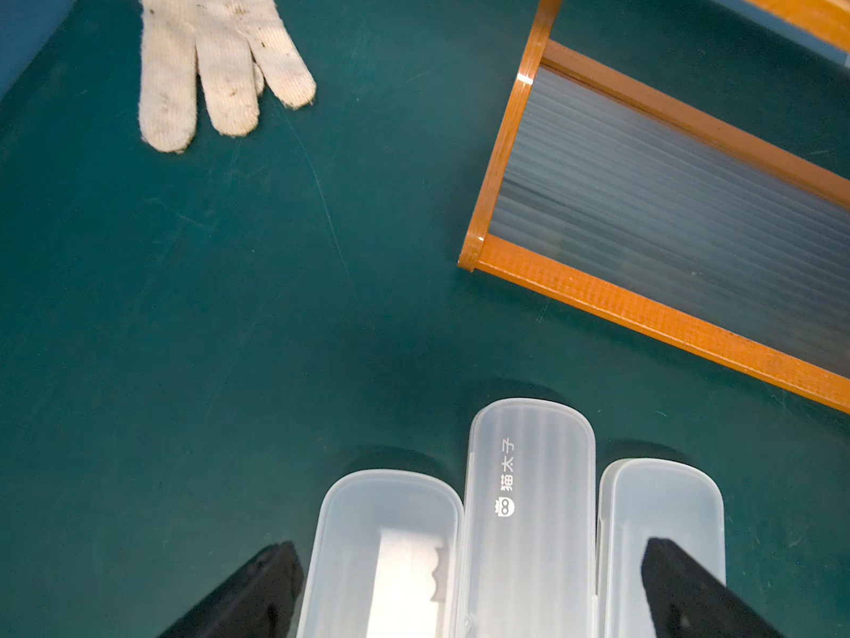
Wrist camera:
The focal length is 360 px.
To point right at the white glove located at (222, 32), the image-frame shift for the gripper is up.
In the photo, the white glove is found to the left of the gripper.
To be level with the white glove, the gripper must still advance twenty-three centimetres.
